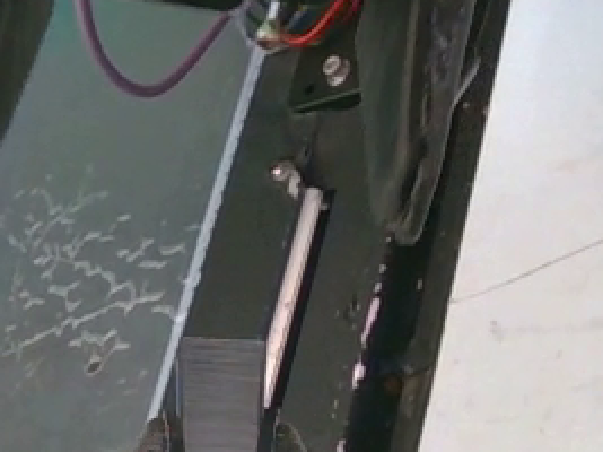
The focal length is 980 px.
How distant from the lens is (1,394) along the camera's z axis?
0.57m

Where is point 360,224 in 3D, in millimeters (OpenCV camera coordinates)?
(25, 0, 431)

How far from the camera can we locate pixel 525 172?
1.261 feet

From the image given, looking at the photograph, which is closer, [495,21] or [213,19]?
[495,21]

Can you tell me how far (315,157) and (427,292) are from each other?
4.19 inches

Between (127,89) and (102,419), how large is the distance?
0.20m

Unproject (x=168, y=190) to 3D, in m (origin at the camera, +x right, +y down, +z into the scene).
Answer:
(-0.075, -0.019, 0.545)

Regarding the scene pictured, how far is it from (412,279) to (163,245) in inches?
6.78

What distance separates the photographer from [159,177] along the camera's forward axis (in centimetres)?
56.0

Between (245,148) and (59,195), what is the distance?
0.18 m

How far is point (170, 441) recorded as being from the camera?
0.13 metres

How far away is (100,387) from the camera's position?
1.662ft

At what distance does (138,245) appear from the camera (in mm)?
544

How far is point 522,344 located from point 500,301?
22mm

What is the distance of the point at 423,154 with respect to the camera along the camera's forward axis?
0.14m

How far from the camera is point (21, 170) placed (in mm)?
701

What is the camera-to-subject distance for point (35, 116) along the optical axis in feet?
2.39

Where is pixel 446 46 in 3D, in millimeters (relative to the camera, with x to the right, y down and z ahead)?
(20, -25, 142)

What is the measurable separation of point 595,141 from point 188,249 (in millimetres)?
222
